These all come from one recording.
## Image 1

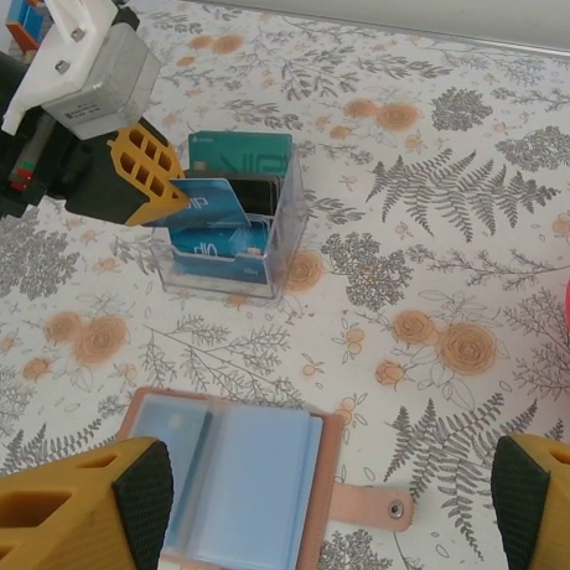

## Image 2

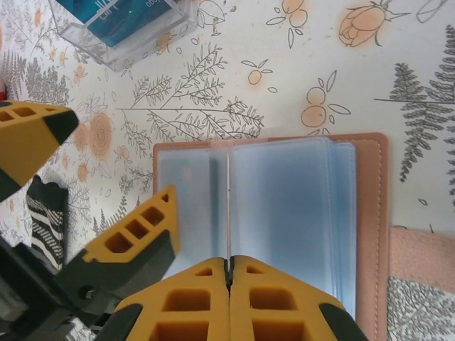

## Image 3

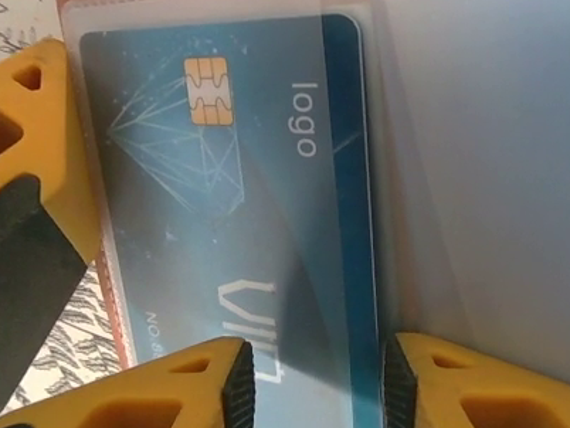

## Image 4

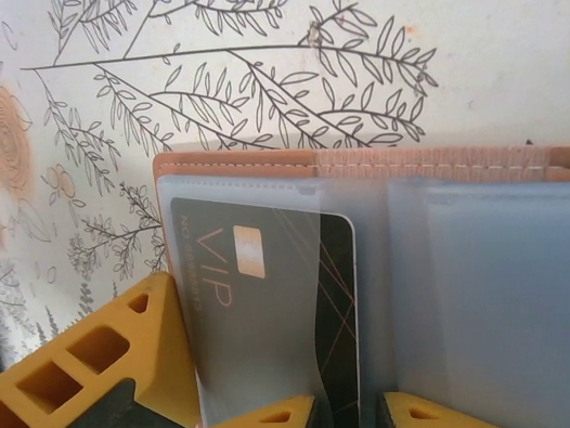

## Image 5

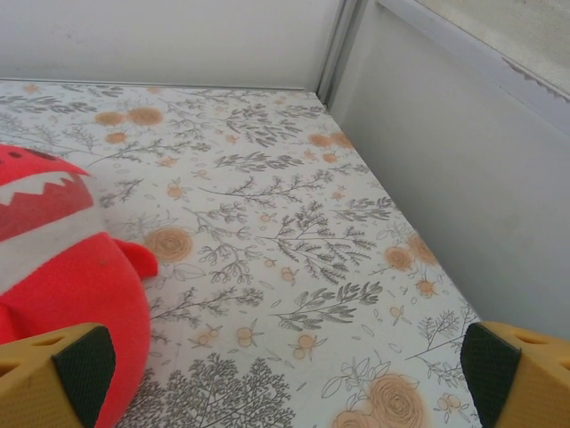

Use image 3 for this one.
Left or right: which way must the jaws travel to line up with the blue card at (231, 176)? left
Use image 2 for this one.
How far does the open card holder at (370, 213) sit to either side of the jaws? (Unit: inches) right by 2.4
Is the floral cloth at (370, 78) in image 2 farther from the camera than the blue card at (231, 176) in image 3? yep
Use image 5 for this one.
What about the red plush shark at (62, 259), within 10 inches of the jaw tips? yep
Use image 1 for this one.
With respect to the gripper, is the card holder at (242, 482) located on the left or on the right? left
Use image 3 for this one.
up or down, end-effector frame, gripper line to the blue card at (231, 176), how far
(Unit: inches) up by 1.1
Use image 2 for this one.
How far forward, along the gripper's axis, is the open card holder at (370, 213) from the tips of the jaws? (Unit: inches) 1.3
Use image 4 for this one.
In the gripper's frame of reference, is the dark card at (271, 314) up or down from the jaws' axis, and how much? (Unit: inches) up by 0.7
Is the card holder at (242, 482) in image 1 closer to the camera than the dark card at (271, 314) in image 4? nope
